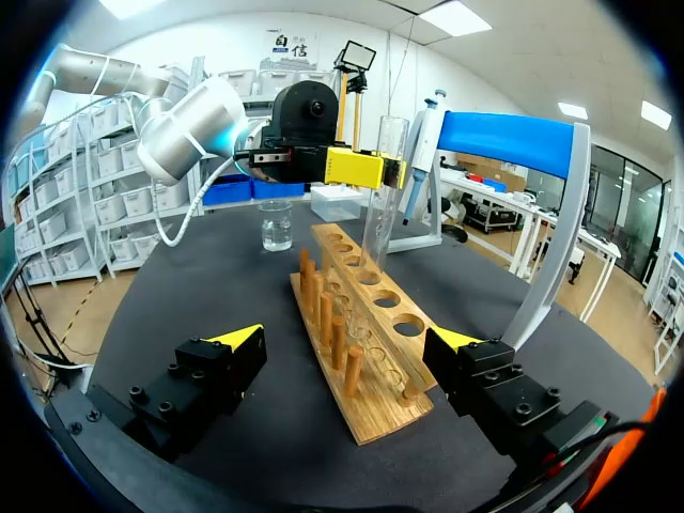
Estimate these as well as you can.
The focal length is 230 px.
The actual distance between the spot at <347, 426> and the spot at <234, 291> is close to 237 mm.
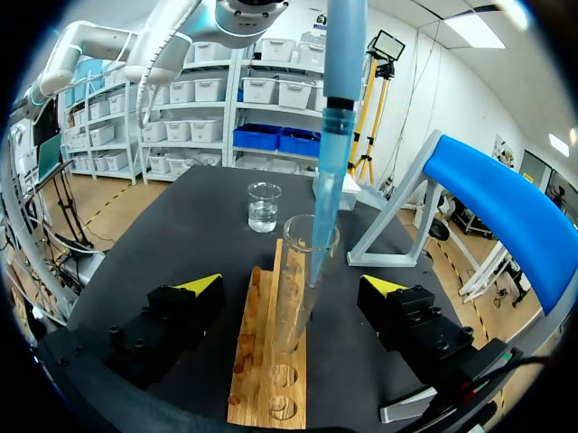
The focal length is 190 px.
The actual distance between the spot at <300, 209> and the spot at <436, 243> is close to 2162 mm.
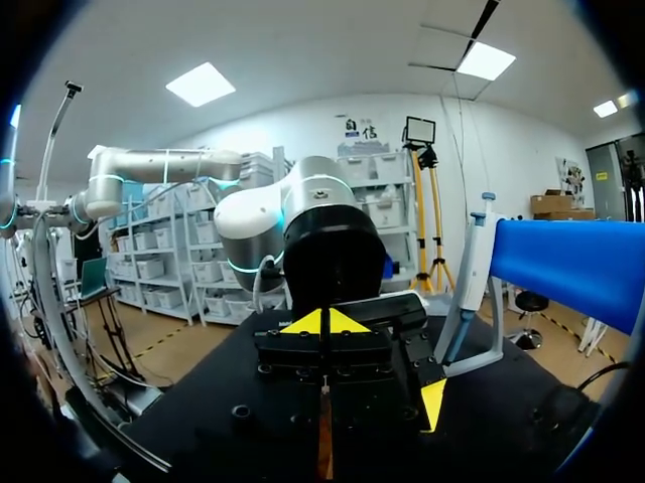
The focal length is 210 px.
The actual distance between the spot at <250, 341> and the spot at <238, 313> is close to 1728 mm.
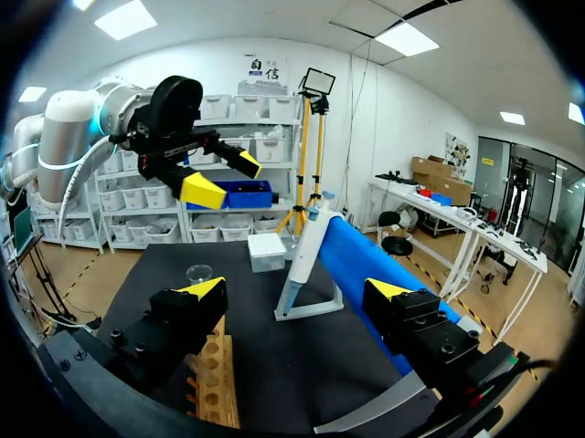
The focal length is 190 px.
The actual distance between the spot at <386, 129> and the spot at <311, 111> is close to 1344 mm.
